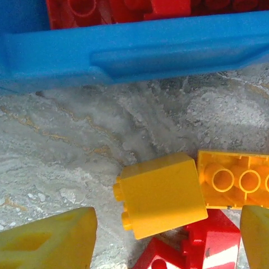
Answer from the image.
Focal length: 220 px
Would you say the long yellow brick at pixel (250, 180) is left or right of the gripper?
From what I can see, right.

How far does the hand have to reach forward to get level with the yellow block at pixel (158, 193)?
About 16 millimetres along the axis.

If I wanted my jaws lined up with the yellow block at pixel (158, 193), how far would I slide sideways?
My estimate is 4 millimetres left.

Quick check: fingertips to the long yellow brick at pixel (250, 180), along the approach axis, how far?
Roughly 35 millimetres.

